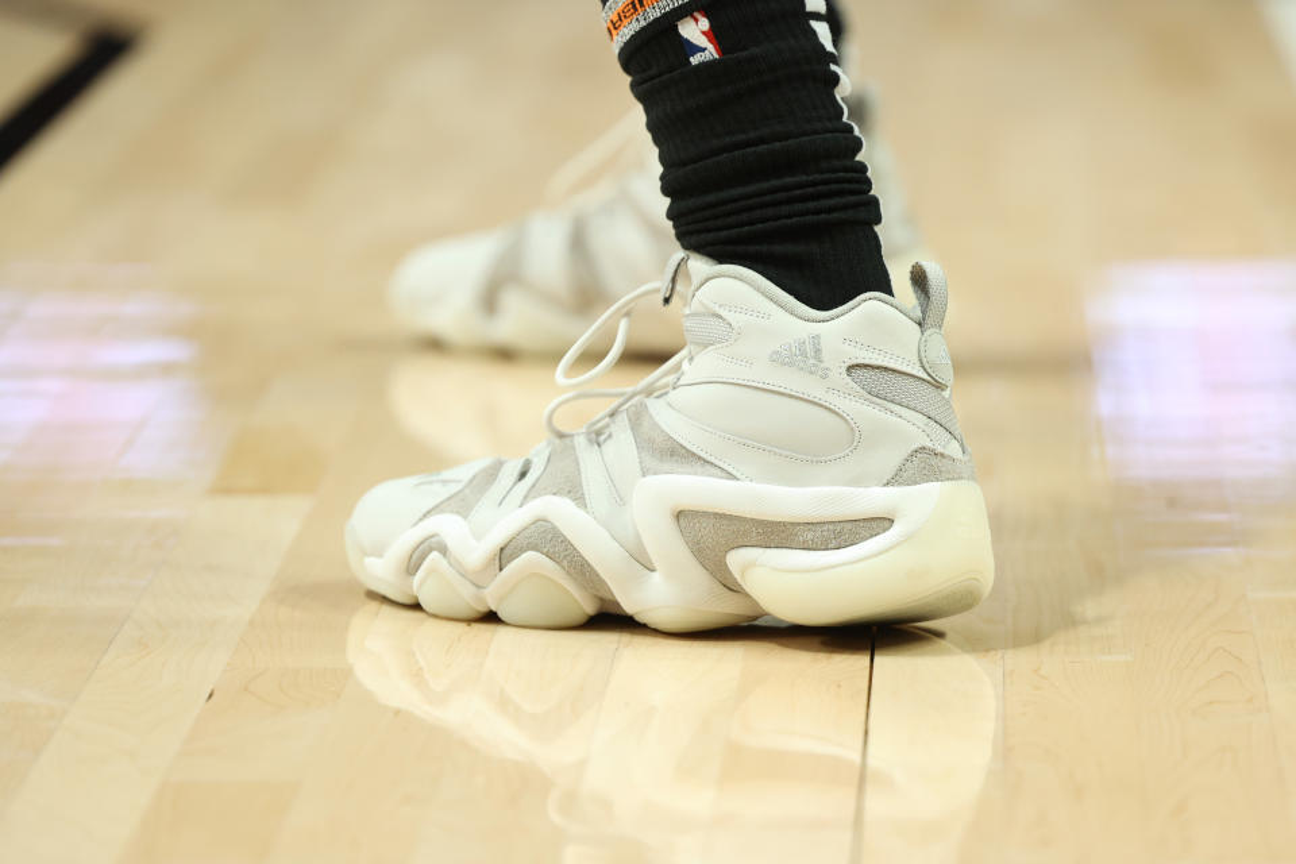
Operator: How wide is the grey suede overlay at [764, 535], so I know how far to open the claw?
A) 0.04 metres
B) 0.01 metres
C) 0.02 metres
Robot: A) 0.04 metres
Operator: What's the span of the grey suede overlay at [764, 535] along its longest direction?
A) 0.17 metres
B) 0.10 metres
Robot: B) 0.10 metres
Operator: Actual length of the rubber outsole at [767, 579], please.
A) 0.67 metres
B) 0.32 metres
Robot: B) 0.32 metres
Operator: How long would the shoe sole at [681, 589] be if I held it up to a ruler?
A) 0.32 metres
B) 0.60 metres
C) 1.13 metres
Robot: A) 0.32 metres
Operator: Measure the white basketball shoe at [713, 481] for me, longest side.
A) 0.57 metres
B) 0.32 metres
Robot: B) 0.32 metres
